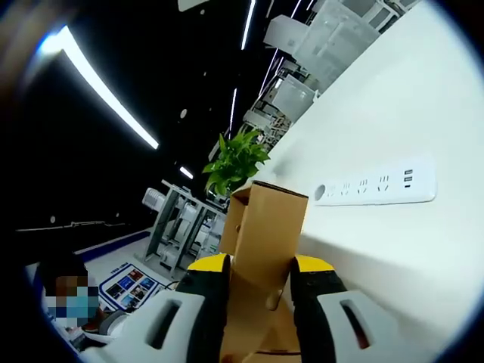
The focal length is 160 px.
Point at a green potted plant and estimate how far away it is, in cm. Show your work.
Pixel: (238, 162)
Edges: (204, 172), (264, 149)
Apparent span = √((264 − 204)² + (172 − 149)²) = 64 px
Actual span ≈ 28.7 cm
Distance = focal length × actual span ÷ apparent span = 160 × 28.7 ÷ 64 = 71.8 cm
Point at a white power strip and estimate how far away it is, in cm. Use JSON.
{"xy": [378, 185], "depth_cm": 17.8}
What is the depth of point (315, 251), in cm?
25.0
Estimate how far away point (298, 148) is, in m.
0.688
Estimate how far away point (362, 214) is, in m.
0.188
